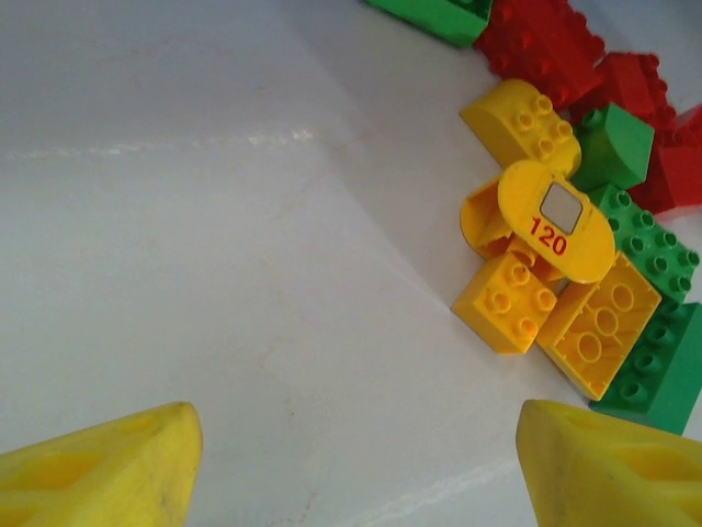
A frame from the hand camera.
Q: For a grab at the centre of this view, which way should the robot correct to get the yellow lego seen at 512,120, left or right?
A: right
Q: Say someone nudges the small green brick seen at 615,139 straight away from the middle of the picture. Would it slide left or right?
A: right
